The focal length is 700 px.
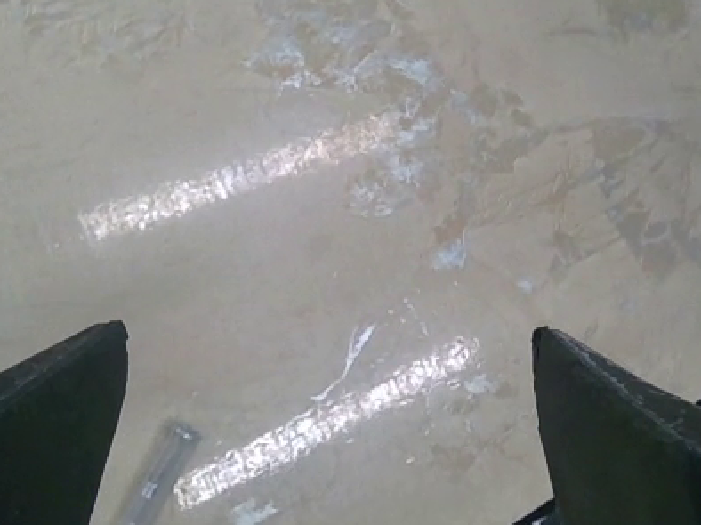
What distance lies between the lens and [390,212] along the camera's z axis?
35.6cm

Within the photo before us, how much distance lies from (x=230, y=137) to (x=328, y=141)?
49 millimetres

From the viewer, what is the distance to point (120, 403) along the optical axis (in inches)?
5.73

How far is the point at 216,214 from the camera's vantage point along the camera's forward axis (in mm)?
326

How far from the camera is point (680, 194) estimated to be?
1.389 feet

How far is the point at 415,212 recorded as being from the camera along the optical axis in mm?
361

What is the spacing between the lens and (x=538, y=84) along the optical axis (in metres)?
0.396

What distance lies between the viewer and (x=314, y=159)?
345 mm

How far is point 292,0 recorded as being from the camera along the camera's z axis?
35.0cm

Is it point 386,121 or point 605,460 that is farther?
point 386,121

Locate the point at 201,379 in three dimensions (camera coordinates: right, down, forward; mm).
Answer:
(-67, 52, 316)

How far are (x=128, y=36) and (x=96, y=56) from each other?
0.70 inches

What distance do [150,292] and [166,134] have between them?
7.4cm

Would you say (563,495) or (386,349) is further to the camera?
(386,349)

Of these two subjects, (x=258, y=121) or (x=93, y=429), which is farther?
(x=258, y=121)

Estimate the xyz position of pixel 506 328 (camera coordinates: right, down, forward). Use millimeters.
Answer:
(83, 35, 372)

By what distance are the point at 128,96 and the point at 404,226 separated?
148 mm

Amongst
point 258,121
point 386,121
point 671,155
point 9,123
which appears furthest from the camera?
point 671,155

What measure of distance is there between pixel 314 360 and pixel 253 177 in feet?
0.303

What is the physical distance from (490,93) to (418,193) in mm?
76

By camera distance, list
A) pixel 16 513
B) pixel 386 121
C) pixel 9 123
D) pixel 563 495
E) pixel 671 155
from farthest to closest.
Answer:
pixel 671 155, pixel 386 121, pixel 9 123, pixel 563 495, pixel 16 513

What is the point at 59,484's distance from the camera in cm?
11.6

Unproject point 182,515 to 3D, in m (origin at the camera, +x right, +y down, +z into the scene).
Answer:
(-0.073, 0.110, 0.308)
